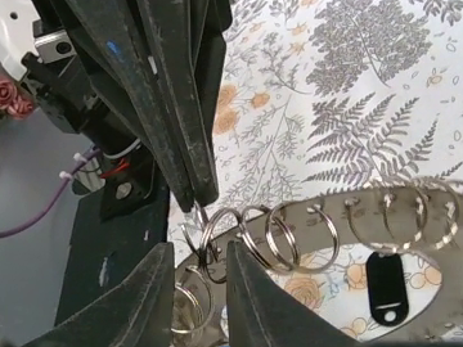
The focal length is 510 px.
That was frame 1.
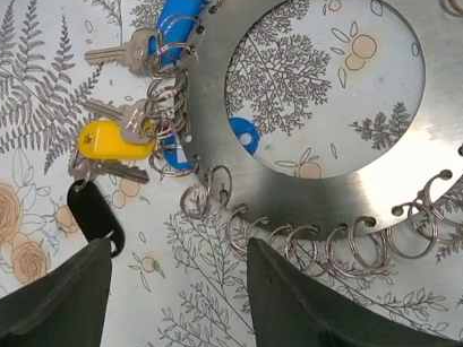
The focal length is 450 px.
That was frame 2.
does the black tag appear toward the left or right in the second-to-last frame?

right

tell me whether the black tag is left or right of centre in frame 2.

left

